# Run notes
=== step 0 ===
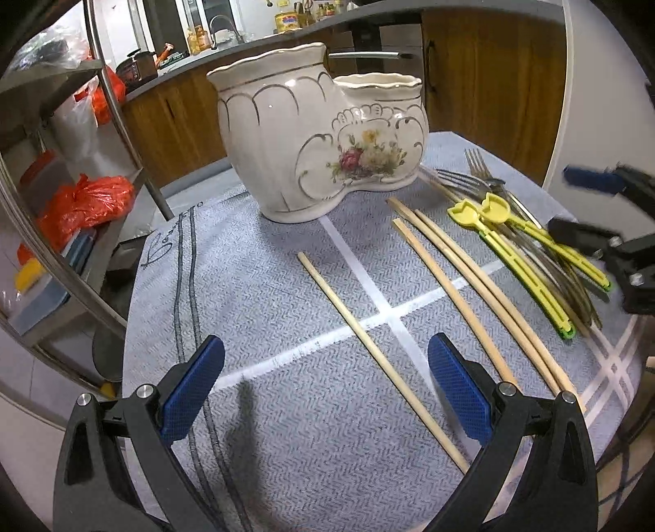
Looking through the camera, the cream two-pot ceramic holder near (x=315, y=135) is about 14.4 cm away.
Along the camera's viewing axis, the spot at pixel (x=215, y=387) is 12.1 cm out.
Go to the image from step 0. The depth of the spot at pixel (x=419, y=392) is 10.7 cm.
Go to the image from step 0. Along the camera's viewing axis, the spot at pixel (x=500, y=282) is 13.7 cm out.
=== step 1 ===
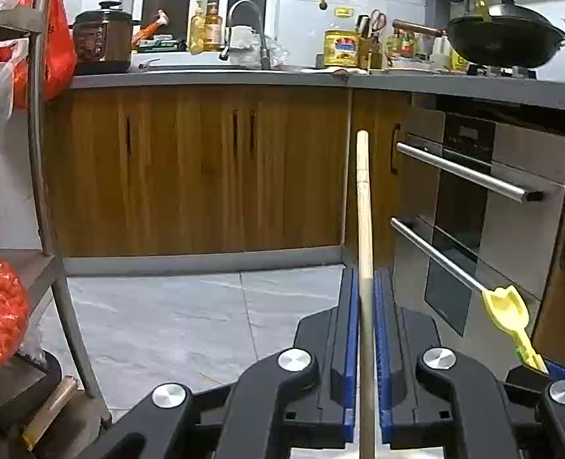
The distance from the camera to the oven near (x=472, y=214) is 77.5 cm.
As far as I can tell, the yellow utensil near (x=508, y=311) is 17.1 cm from the camera.
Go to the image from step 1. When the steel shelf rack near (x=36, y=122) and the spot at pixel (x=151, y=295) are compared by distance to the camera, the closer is the steel shelf rack near (x=36, y=122).
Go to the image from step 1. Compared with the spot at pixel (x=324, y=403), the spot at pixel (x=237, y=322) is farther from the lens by 125.8 cm.
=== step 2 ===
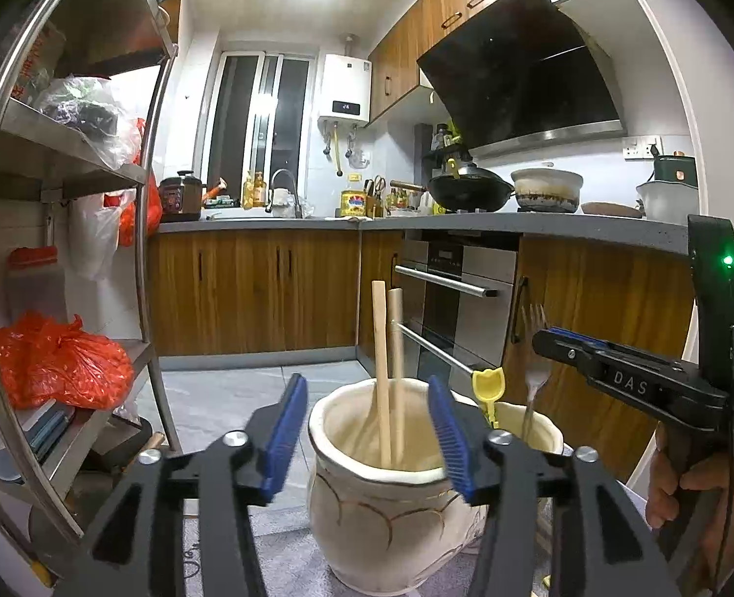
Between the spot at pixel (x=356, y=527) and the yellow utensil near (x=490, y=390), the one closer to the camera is the spot at pixel (x=356, y=527).
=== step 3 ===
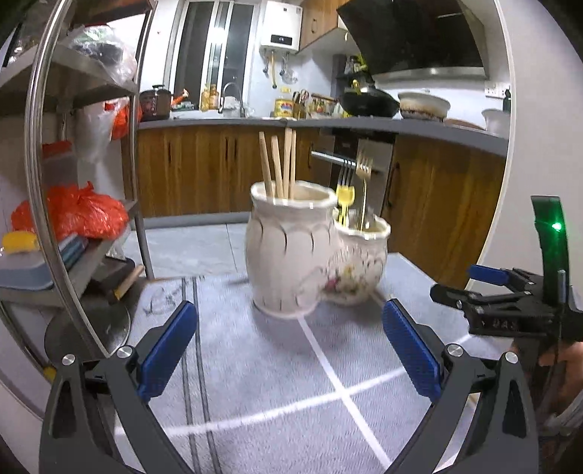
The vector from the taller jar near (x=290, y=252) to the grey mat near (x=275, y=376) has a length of 11.3 cm.
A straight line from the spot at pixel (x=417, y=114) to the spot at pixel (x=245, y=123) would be 111.1 cm long.
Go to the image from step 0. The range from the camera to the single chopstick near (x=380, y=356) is 12.1 cm.
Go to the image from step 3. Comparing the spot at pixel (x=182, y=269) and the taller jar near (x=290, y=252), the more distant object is the spot at pixel (x=182, y=269).
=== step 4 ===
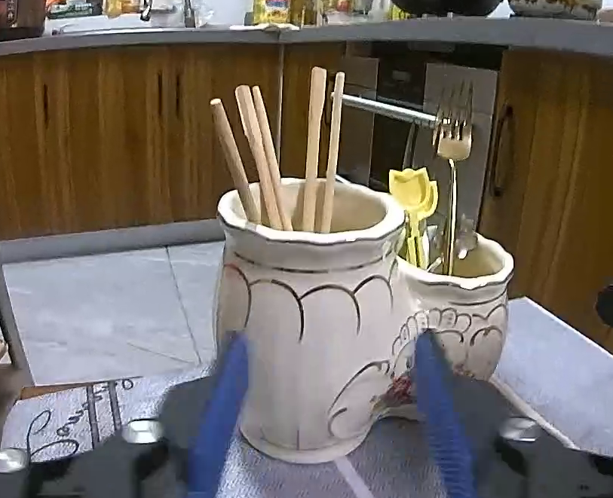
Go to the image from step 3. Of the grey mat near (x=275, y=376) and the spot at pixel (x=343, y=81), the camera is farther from the spot at pixel (x=343, y=81).
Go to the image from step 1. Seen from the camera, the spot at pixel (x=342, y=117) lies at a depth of 149.6 cm.
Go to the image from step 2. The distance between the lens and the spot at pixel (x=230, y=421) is 106.5 cm.
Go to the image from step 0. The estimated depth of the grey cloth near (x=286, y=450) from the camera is 9.7 cm.
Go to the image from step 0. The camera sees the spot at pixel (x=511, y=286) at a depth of 13.4 cm.
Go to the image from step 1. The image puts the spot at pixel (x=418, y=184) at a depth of 100.3 cm.
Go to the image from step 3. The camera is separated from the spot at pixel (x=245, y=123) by 143.3 cm.
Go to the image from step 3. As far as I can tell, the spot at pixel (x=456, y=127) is 40.9 cm from the camera.
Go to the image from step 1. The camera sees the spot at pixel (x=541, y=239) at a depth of 57.5 cm.
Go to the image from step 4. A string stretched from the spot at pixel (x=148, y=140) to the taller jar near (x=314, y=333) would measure 149.7 cm.
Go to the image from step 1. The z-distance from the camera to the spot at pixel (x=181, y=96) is 136.7 cm.
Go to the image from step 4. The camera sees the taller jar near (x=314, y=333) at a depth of 19.0 cm.
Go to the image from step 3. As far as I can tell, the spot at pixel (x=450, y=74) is 77.0 cm from the camera.
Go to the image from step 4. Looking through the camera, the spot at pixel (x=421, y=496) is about 21.1 cm away.
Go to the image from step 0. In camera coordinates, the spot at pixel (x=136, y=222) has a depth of 107.9 cm.
